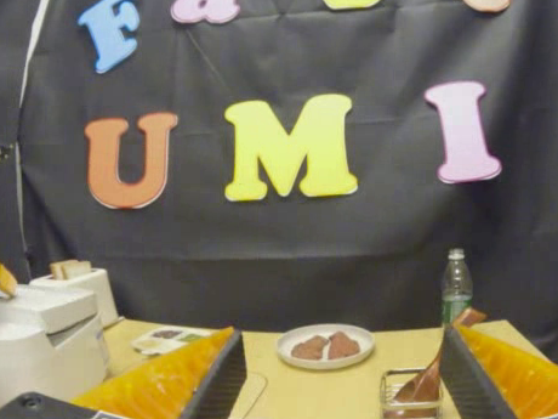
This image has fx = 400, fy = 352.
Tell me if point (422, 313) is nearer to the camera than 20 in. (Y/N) N
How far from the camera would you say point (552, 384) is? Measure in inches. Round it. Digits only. 3
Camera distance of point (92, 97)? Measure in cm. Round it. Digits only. 107
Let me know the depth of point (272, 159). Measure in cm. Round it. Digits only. 104
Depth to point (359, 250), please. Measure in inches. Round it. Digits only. 38
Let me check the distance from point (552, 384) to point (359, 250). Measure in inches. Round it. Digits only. 35
